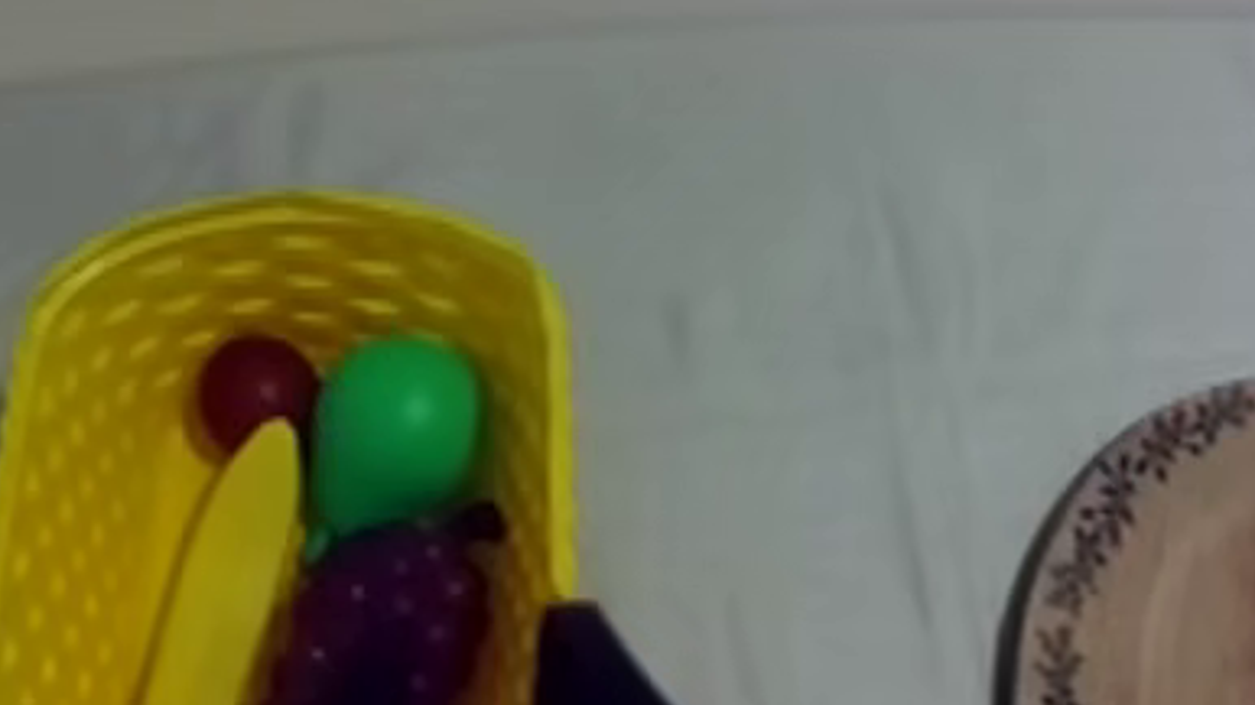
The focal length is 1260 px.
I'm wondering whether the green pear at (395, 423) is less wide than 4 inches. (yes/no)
yes
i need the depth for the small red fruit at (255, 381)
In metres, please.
0.482 metres
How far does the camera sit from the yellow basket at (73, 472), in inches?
17.0 inches
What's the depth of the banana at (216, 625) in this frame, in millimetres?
439 millimetres
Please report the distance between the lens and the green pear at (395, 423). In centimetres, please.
45.1 centimetres
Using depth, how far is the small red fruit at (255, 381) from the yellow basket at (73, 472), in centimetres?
8.3 centimetres
